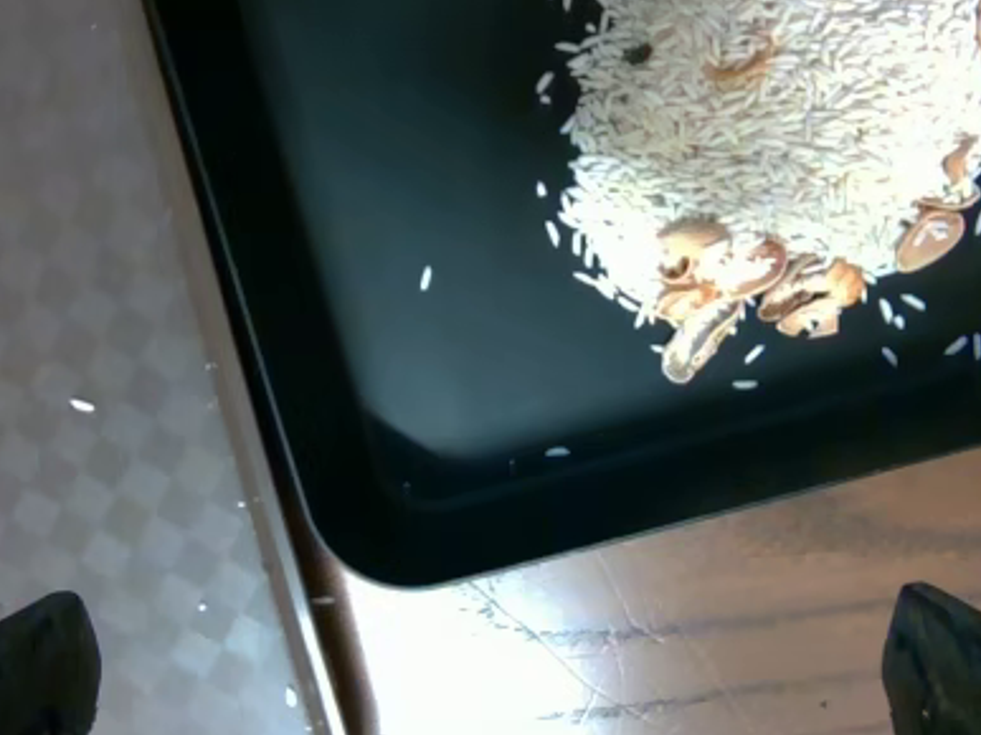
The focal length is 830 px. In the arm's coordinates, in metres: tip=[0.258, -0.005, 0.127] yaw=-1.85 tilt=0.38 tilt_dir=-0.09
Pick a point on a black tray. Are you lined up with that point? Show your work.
Black tray: at (361, 26)
Spot straight below the gripper: (511, 458)
Gap right in the picture ≈ -0.042 m
Gap up in the picture ≈ 0.119 m
Picture right, in the arm's axes = (cos(yaw), sin(yaw)) = (cos(-1.85), sin(-1.85)) = (-0.276, -0.961)
Picture up, in the arm's axes = (-sin(yaw), cos(yaw)) = (0.961, -0.276)
Move = gap right × picture right + gap up × picture up = -0.042 × (-0.276, -0.961) + 0.119 × (0.961, -0.276) = (0.126, 0.008) m
Goal = tip + move = (0.258, -0.005) + (0.126, 0.008) = (0.384, 0.003) m
Length of the move = √(0.126² + 0.008²) = 0.126 m
Lined up (within 0.02 m)? 0.126 ≥ 0.02, so no
